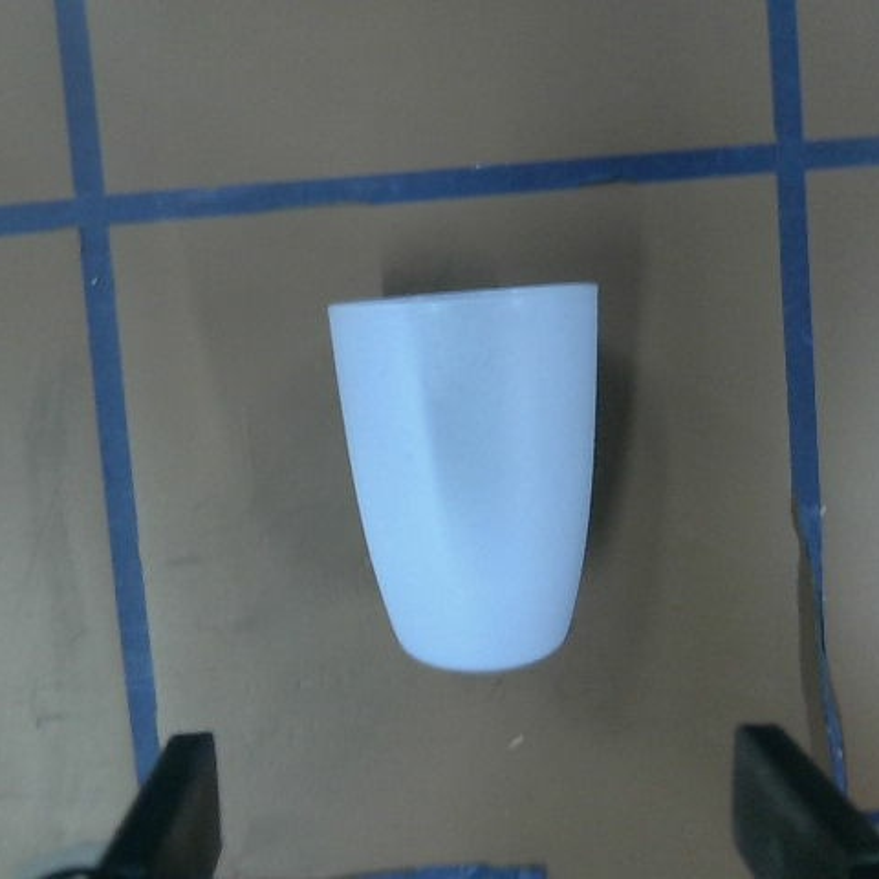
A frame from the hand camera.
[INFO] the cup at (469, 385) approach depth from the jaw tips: 2.8 in
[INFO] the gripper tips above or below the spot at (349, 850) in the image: above
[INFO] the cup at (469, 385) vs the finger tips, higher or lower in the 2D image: higher
